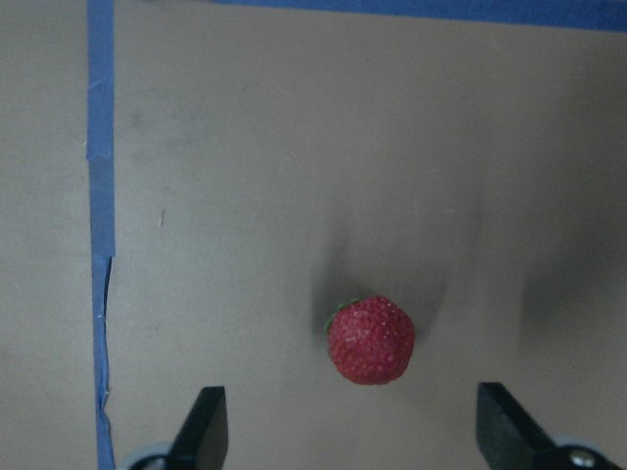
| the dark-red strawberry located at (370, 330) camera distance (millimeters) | 157 |
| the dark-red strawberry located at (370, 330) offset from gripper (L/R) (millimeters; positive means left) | -7 |
